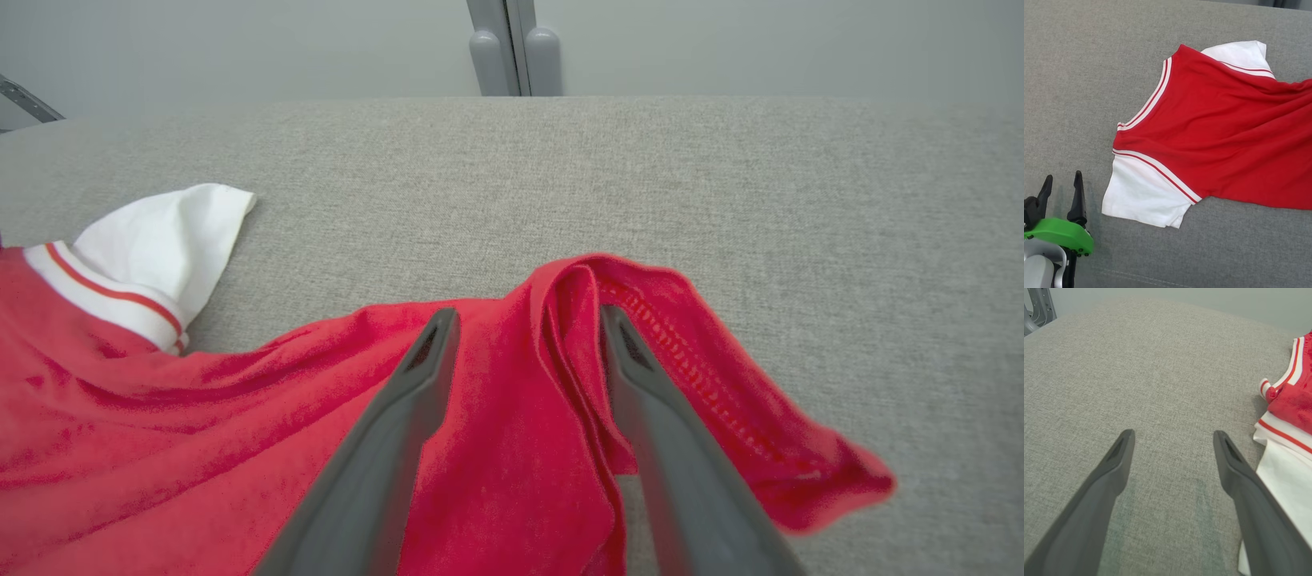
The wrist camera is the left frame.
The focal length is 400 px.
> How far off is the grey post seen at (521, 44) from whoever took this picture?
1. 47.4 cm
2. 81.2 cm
1
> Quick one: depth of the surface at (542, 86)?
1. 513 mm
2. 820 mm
1
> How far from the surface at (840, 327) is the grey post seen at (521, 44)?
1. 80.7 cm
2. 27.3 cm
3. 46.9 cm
3
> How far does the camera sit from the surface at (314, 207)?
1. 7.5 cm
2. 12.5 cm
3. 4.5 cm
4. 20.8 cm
4
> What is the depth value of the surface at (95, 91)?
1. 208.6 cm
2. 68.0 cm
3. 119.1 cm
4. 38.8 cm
2
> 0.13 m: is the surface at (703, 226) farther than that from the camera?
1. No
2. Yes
2
